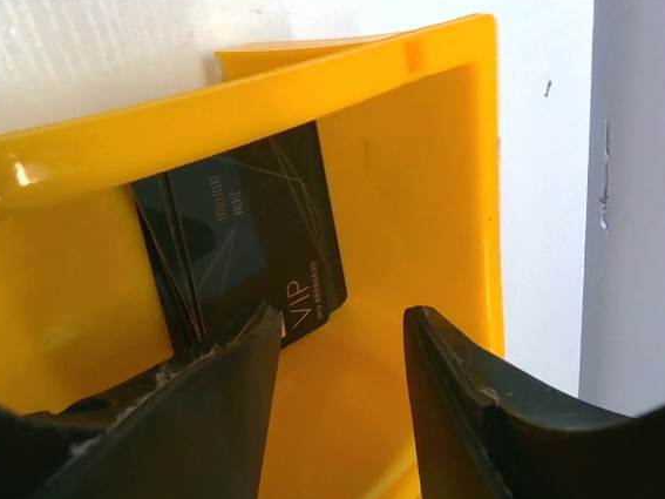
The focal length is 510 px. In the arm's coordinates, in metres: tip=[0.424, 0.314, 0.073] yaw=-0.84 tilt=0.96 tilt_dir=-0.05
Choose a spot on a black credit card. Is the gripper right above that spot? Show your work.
Black credit card: pixel (255, 243)
Where the gripper would land: (253, 276)
Error right in the picture ≈ 0.001 m
Error up in the picture ≈ 0.011 m
Picture right, in the arm's axes = (cos(yaw), sin(yaw)) = (cos(-0.84), sin(-0.84)) = (0.667, -0.745)
Picture up, in the arm's axes = (-sin(yaw), cos(yaw)) = (0.745, 0.667)
Move = error right × picture right + error up × picture up = 0.001 × (0.667, -0.745) + 0.011 × (0.745, 0.667) = (0.009, 0.007) m
Target = tip + move = (0.424, 0.314) + (0.009, 0.007) = (0.433, 0.321) m
Length of the move = √(0.009² + 0.007²) = 0.011 m
Lined up (within 0.02 m)? 0.011 < 0.02, so yes
